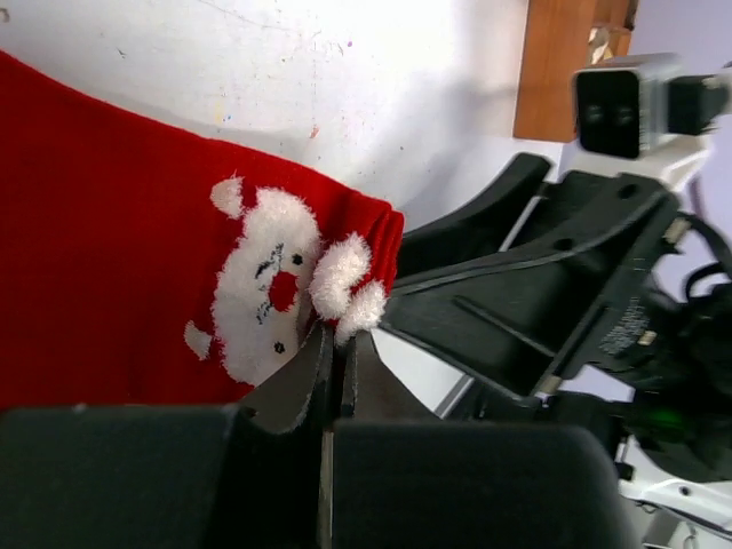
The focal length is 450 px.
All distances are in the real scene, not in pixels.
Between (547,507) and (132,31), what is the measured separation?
0.135 meters

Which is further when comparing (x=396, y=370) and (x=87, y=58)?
(x=396, y=370)

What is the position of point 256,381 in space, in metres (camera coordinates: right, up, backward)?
(-0.036, -0.035, -0.151)

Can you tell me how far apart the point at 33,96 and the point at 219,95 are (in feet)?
0.172

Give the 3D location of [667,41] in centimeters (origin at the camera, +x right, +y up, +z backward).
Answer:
(36.0, 28.0, -52.6)

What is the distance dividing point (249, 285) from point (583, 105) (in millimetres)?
188

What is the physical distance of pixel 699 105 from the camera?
0.619 feet

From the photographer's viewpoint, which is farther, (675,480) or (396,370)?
(675,480)

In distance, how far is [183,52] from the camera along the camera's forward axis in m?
0.126

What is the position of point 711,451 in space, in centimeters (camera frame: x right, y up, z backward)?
(19.6, -9.8, -24.9)

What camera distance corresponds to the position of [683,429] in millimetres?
248

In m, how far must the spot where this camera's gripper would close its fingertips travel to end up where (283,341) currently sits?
0.022

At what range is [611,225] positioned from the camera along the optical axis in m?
0.166

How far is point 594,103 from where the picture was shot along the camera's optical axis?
0.217 meters

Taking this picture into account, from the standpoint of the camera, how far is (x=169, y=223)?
0.421 feet

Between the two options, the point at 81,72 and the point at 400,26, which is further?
the point at 400,26

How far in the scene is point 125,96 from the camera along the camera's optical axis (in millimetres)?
116

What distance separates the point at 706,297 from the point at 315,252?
0.194 m

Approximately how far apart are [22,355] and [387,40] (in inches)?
7.36

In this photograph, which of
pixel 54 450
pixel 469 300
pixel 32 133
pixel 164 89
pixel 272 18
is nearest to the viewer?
pixel 54 450

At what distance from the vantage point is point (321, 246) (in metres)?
0.149

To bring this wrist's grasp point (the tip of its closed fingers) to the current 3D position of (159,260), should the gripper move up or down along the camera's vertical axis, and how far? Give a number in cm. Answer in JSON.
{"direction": "up", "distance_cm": 2.3}

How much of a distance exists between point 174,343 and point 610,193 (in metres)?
0.170

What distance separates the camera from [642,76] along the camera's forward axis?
190 millimetres

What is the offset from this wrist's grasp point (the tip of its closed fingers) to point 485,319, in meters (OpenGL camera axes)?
(0.053, 0.001, -0.026)

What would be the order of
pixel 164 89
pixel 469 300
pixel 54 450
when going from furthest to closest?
pixel 469 300 → pixel 164 89 → pixel 54 450

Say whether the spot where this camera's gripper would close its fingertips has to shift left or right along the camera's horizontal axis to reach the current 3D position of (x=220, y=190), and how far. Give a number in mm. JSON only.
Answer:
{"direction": "left", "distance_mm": 38}
